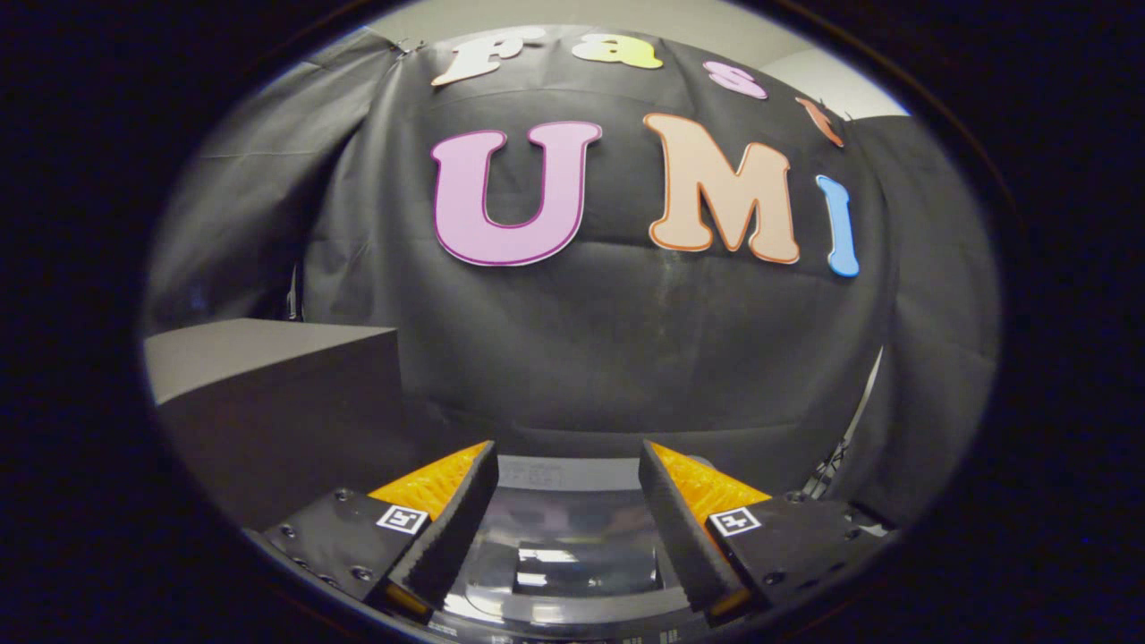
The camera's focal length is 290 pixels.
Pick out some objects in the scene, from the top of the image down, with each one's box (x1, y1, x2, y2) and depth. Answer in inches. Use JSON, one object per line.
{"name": "orange letter", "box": [643, 114, 799, 264], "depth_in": 14.7}
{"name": "purple letter", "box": [431, 122, 602, 266], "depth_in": 16.6}

